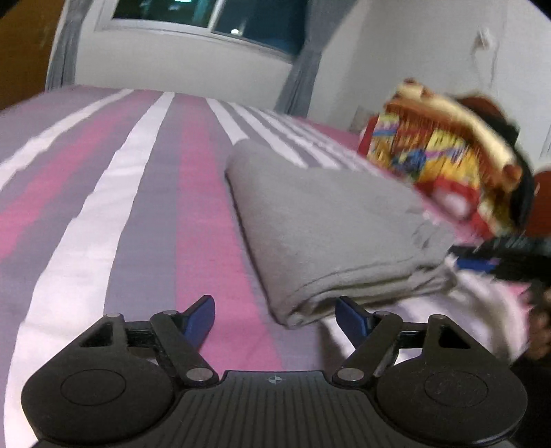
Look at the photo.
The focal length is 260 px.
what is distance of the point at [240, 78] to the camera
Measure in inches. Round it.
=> approximately 69 inches
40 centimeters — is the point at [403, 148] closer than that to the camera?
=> no
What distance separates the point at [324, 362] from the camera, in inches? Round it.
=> approximately 6 inches
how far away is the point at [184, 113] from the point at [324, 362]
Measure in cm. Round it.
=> approximately 70 centimeters
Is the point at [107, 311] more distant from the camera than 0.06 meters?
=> yes
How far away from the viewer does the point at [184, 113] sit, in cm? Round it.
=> approximately 63 centimeters
